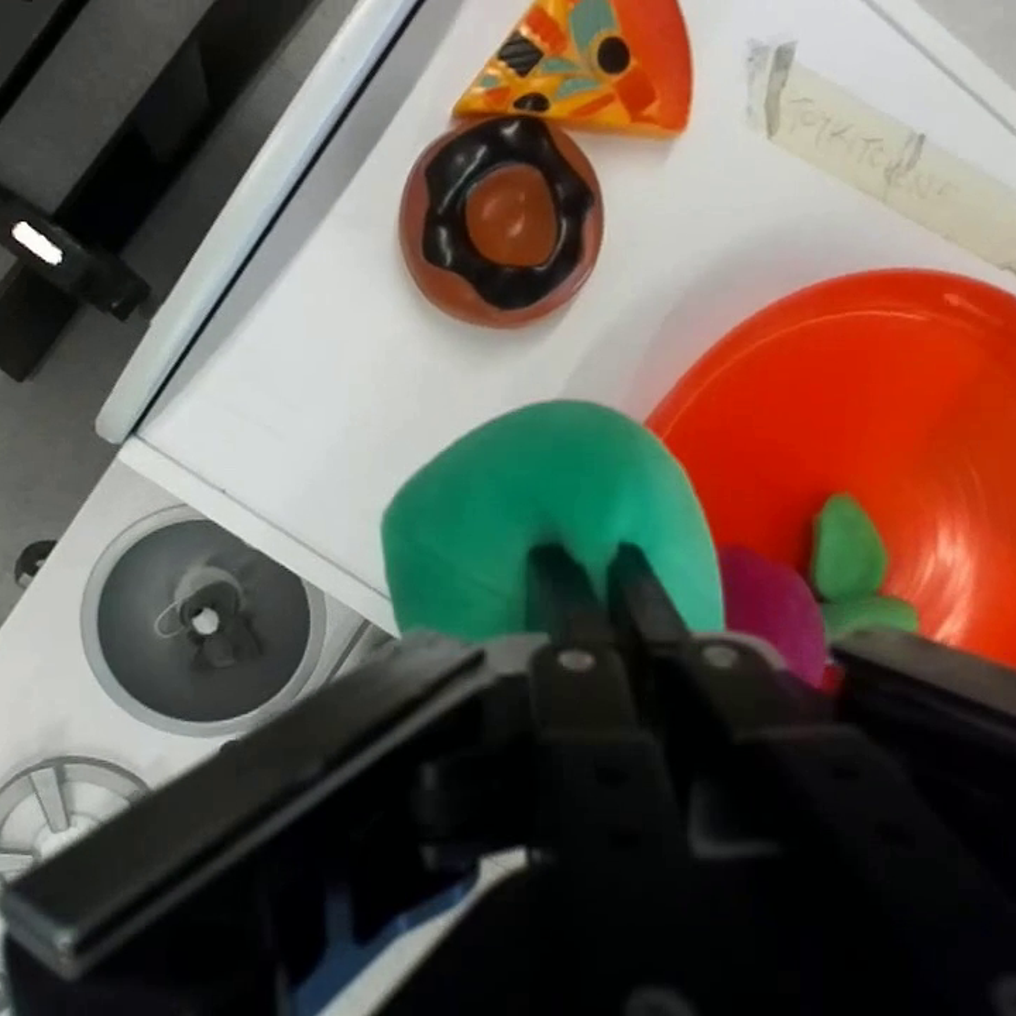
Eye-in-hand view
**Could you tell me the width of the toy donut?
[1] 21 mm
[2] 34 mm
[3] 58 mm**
[3] 58 mm

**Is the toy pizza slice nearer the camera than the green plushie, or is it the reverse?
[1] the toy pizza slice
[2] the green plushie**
[2] the green plushie

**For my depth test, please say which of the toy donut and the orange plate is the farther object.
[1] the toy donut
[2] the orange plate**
[2] the orange plate

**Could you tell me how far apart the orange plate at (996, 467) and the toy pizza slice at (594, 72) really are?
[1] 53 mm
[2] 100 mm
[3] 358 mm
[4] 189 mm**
[4] 189 mm

